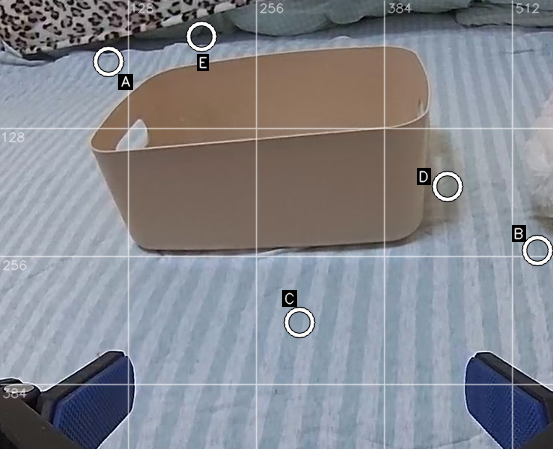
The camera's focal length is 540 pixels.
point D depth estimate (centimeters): 51.3
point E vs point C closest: point C
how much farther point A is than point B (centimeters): 52.2
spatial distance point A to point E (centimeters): 17.8
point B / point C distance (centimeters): 20.9
